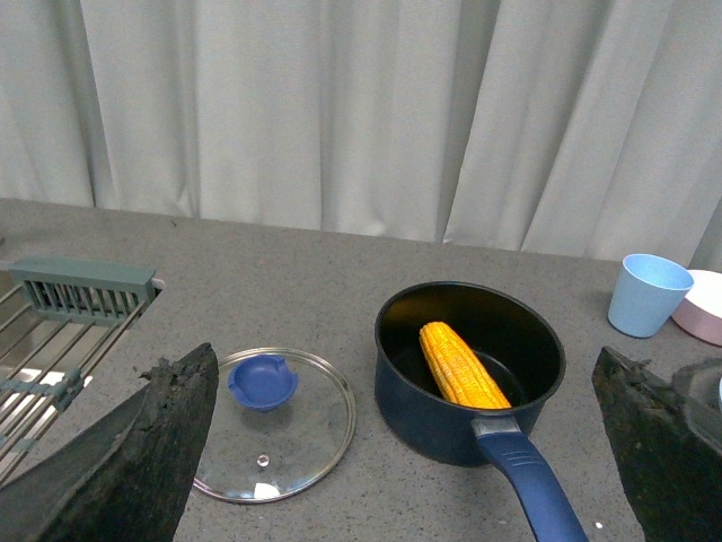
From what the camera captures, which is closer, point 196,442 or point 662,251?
point 196,442

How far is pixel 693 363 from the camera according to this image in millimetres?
526

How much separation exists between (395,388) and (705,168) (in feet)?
1.838

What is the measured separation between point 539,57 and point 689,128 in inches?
8.93

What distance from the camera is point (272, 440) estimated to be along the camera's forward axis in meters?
0.400

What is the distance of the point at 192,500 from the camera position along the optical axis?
1.152 feet

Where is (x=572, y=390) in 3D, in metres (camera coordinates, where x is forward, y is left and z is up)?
(0.480, -0.227, -0.120)

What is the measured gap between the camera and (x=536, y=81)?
0.584 meters

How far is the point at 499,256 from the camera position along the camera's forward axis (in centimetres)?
70.3

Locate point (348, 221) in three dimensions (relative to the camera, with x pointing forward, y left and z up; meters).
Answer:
(0.735, 0.020, 0.092)

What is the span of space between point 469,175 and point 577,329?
0.254 m

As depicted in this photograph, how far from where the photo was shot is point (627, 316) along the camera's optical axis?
54.9 cm

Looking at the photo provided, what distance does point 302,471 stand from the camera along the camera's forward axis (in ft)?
1.240

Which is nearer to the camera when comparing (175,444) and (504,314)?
(175,444)

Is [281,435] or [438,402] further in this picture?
[281,435]

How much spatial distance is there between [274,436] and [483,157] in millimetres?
456

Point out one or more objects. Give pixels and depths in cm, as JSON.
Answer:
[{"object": "drying rack", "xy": [69, 316], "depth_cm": 63.3}, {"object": "pot", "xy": [417, 411], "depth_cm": 36.6}]

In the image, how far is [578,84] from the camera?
581 millimetres
